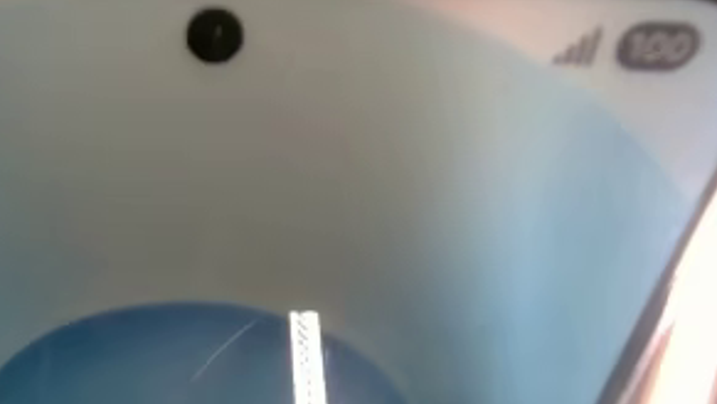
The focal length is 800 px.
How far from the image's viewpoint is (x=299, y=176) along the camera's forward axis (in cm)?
6.2

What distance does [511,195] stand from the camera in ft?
0.21

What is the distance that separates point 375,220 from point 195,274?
0.01 meters

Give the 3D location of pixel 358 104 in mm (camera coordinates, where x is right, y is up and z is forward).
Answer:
(0, 7, 60)

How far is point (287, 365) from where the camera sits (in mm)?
70

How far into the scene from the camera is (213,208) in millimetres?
62

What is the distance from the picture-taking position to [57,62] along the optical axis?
0.180 feet

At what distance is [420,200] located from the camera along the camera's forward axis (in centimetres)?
6.4

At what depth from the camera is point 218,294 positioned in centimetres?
6.5

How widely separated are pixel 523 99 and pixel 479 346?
0.072 feet

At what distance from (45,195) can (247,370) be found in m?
0.02

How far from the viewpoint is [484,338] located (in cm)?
7.2

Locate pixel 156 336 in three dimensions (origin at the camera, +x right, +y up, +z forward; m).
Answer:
(-0.017, -0.011, 0.066)

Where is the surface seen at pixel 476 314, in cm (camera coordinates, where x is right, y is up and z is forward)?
(1.0, -1.0, 7.0)

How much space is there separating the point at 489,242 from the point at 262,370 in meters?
0.02

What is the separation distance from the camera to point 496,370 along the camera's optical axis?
7.3cm
